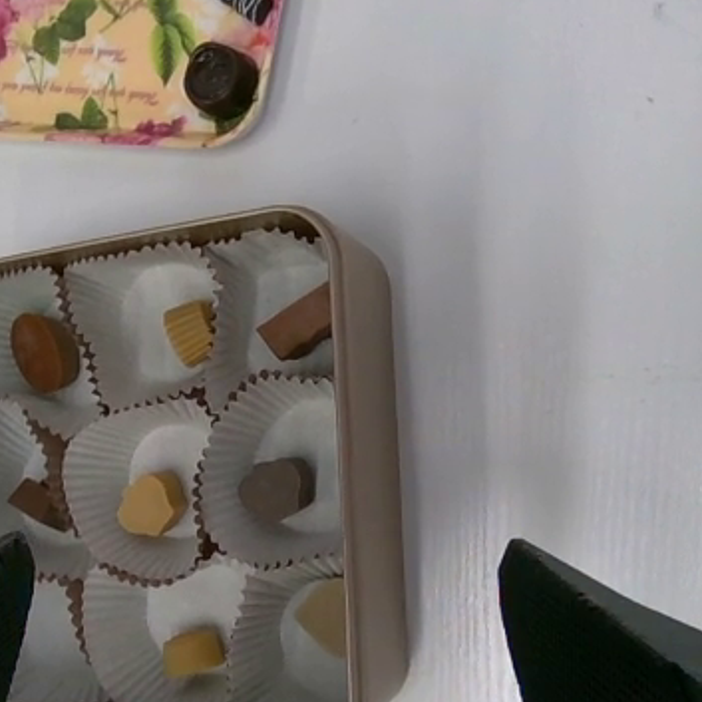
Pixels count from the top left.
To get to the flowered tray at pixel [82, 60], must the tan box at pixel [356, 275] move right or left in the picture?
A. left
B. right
A
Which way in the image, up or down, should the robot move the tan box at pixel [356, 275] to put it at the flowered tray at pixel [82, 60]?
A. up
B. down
A
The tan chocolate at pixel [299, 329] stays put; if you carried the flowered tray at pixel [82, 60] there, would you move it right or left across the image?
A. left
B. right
B
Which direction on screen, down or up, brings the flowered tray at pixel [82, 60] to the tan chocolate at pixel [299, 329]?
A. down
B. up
A
